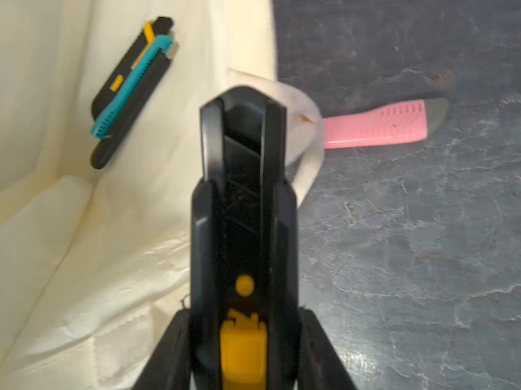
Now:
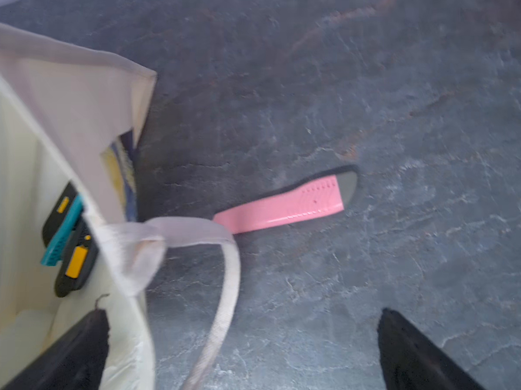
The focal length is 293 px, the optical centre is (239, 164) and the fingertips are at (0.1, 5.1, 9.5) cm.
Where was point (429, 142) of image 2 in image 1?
out of view
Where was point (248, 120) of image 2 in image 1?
[325, 29]
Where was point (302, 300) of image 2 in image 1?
[359, 227]
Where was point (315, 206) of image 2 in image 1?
[393, 130]
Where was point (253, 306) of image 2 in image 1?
[305, 226]
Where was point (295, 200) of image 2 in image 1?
[371, 122]
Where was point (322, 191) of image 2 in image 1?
[405, 116]
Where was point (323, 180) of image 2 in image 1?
[408, 103]
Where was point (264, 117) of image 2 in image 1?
[345, 27]
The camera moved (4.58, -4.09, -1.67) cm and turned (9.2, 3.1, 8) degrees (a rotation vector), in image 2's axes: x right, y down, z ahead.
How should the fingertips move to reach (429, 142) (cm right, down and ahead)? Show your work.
Same point in image 1: out of view, so can't triangulate
Depth ≈ 27.7 cm
Right of the camera ≈ 18.0 cm
Down from the camera ≈ -1.9 cm
From the fingertips = (right, down, depth) − fingertips = (18.0, -1.9, 27.7) − (0.1, 5.1, 9.5) = (17.9, -7.0, 18.2) cm
Between the fingers? no
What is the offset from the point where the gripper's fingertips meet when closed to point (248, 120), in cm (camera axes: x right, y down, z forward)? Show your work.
Same point in image 1: (325, 29)
Lens distortion: small, but non-square pixels can throw off triangulation
Depth ≈ 33.2 cm
Right of the camera ≈ 1.0 cm
Down from the camera ≈ -4.6 cm
From the fingertips = (right, down, depth) − fingertips = (1.0, -4.6, 33.2) − (0.1, 5.1, 9.5) = (0.9, -9.7, 23.7) cm
Between the fingers? no
